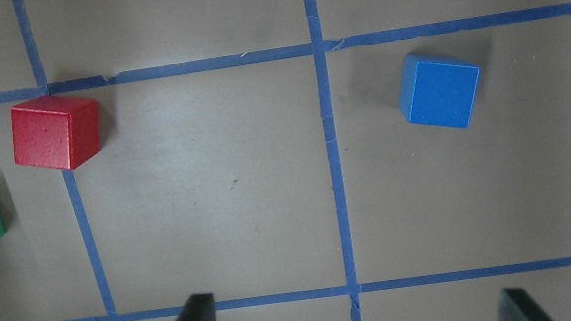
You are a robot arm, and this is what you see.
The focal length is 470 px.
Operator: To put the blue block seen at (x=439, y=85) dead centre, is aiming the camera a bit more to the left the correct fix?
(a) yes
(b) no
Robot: (b) no
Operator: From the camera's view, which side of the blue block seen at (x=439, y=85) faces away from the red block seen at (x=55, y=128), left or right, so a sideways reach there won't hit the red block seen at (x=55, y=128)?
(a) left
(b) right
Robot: (b) right
